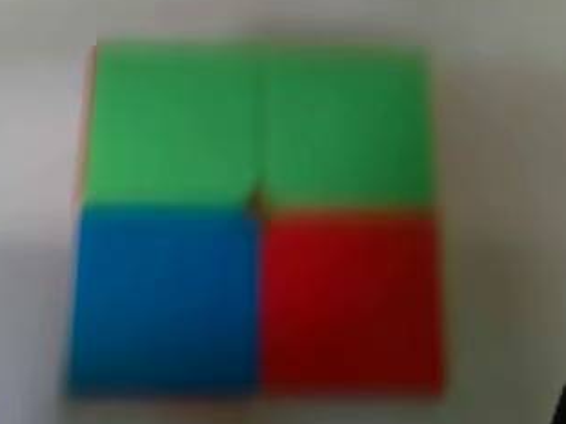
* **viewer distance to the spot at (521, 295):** 165 millimetres
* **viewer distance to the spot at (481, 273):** 166 millimetres
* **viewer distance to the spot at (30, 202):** 163 millimetres
